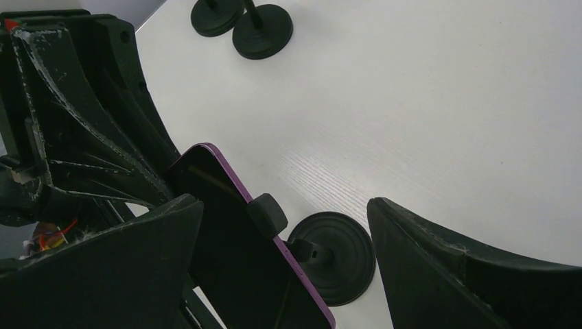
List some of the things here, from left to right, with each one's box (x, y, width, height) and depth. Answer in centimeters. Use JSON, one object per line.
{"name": "purple smartphone", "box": [167, 143, 169, 186], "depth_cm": 18.5}
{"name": "black round base stand", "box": [191, 0, 53, 37], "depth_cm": 56.6}
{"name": "black round base stand", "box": [233, 0, 60, 60], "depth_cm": 51.4}
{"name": "black round base stand", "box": [288, 212, 87, 94], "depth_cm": 35.9}

